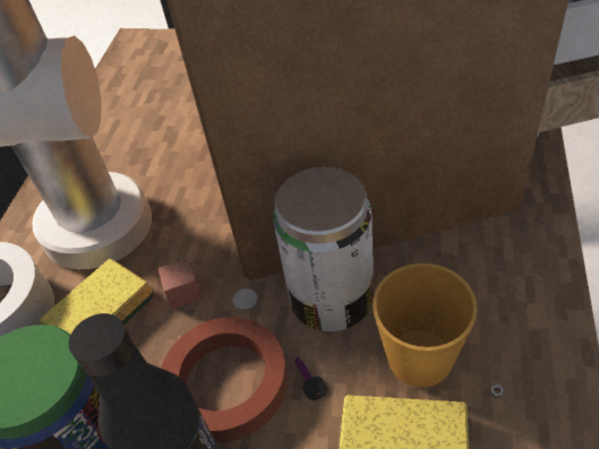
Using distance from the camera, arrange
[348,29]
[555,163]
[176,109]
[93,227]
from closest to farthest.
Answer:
[348,29]
[93,227]
[555,163]
[176,109]

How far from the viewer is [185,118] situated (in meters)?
0.847

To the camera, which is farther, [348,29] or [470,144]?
[470,144]

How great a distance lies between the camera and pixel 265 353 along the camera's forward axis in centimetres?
57.6

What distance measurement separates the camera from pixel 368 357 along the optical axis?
1.927 ft

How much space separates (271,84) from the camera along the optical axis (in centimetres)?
49.1

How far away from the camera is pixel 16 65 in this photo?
533mm

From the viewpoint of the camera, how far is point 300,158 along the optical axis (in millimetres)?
554

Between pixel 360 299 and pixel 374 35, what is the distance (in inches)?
9.30

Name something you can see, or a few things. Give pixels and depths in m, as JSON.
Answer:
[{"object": "key", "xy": [310, 382], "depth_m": 0.574}, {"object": "sponge", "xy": [404, 443], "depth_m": 0.504}, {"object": "cup", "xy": [424, 321], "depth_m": 0.587}]

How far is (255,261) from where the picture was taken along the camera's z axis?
64.1 cm

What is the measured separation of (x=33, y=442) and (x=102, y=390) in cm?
11.3

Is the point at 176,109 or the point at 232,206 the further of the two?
the point at 176,109

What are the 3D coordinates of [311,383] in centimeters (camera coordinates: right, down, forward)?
(1.2, 14.3, 57.3)

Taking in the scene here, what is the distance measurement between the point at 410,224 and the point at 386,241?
0.032m

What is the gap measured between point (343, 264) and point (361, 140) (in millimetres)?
111

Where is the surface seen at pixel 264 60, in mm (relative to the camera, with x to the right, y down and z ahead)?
(-26, -122, 474)

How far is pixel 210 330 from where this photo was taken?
0.598 metres
